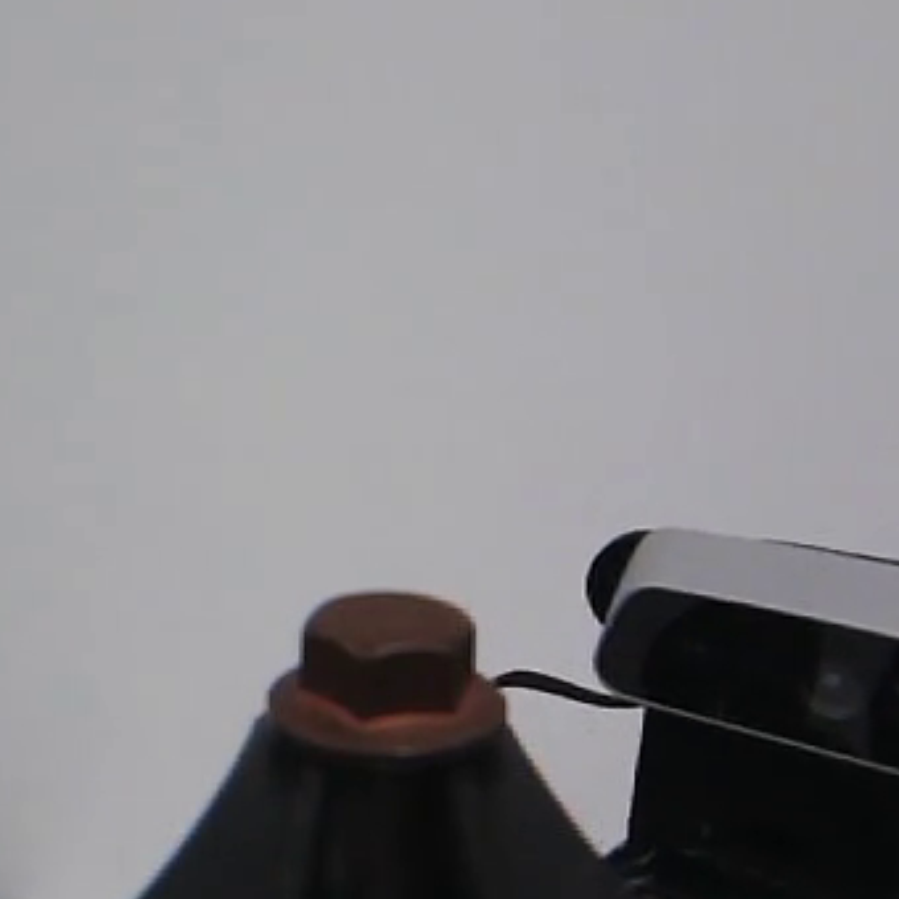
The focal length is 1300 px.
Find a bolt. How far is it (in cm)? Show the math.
Position in the image: (387, 664)
Edge pixels: (300, 655), (474, 655)
Span in pixels = 474 − 300 = 174 px
Actual span ≈ 1.5 cm
Distance = focal length × actual span / span in pixels = 1300 × 1.5 / 174 = 11.2 cm
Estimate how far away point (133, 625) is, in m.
0.717
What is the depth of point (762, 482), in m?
0.615
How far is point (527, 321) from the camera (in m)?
0.621
